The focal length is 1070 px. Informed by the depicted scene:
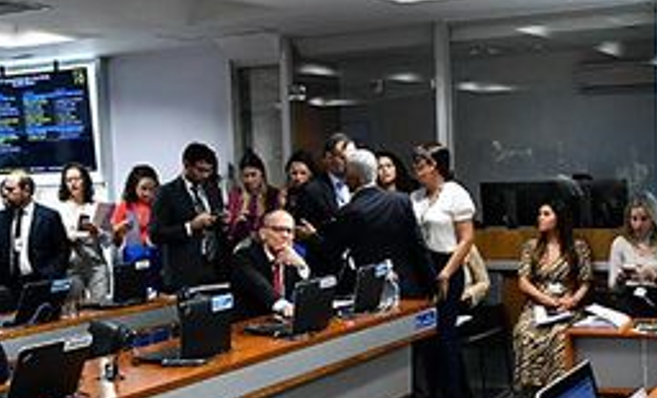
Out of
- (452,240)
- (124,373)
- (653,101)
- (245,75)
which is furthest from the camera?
(245,75)

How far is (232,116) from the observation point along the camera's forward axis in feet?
30.1

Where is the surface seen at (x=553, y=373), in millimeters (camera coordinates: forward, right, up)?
(5729, 1216, -945)

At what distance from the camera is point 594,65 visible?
7.78 metres

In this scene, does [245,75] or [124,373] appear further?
[245,75]

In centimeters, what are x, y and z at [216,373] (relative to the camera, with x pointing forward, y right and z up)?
(375, -39, -62)

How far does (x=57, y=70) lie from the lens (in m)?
9.81

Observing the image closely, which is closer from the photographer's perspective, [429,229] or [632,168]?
[429,229]

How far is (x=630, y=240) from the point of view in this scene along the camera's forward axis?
19.5 feet

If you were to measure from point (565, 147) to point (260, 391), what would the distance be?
4526 millimetres

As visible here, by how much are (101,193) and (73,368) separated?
6771 mm

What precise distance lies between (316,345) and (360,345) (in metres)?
0.42

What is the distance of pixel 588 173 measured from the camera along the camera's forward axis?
7810 millimetres

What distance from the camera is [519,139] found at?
807 cm

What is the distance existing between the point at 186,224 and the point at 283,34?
8.36ft

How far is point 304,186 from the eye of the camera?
6.63 m

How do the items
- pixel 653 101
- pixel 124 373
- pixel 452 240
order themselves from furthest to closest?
1. pixel 653 101
2. pixel 452 240
3. pixel 124 373

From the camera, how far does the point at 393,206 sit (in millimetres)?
5448

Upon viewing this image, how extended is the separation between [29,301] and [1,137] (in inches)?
209

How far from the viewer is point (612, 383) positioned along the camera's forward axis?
5293mm

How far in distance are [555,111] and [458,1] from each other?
4.15 ft

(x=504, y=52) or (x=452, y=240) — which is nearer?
(x=452, y=240)

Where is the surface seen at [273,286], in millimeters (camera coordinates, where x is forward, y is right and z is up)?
(5088, -262, -418)
